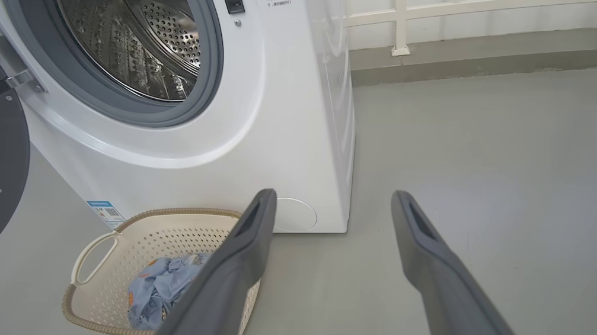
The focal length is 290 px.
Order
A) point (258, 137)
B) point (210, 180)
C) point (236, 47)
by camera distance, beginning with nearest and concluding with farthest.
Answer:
point (236, 47), point (258, 137), point (210, 180)

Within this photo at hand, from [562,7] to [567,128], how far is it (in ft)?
1.96

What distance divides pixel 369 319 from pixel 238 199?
0.30 m

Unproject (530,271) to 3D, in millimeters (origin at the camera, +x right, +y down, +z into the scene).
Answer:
(387, 175, 465)

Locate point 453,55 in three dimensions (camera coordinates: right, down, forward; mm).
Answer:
(554, -399, 989)

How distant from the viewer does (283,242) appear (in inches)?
24.57

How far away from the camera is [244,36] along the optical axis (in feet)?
1.22

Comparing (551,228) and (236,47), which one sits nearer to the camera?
(236,47)

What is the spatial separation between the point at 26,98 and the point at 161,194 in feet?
0.87

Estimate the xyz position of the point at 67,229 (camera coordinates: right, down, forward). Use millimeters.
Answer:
(-589, 158, 799)

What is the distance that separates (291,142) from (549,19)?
1.19 meters

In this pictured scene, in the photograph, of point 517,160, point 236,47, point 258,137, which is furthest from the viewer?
point 517,160

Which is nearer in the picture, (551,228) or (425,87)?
(551,228)

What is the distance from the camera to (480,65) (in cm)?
95.9

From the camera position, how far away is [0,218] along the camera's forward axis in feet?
1.54

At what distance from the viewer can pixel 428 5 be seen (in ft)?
3.19

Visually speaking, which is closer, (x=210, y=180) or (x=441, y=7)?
(x=210, y=180)

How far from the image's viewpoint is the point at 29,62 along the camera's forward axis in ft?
1.51

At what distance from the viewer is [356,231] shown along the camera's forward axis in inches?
23.83

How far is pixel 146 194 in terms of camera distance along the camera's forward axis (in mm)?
611

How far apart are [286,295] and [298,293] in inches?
0.84

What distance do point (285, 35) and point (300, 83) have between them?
6.2cm

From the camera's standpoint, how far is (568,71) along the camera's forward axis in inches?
35.15
